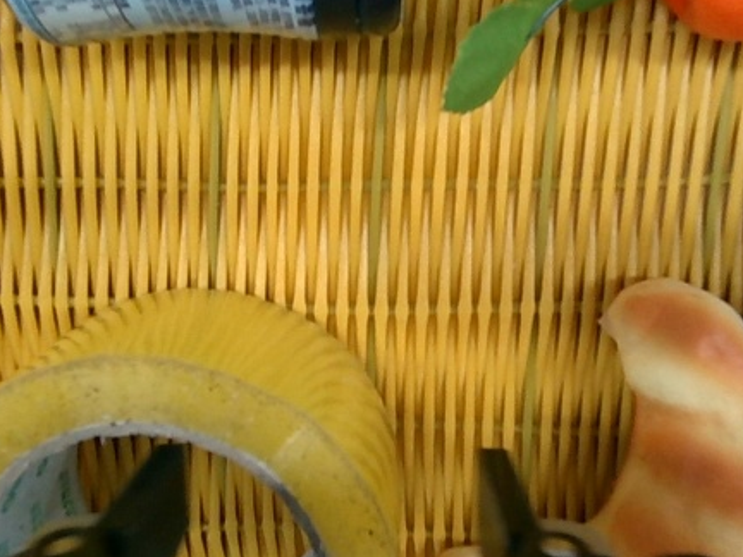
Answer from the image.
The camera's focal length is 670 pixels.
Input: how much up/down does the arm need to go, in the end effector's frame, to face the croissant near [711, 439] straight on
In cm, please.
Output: up by 1.3 cm
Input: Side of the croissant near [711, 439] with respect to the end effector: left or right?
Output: right
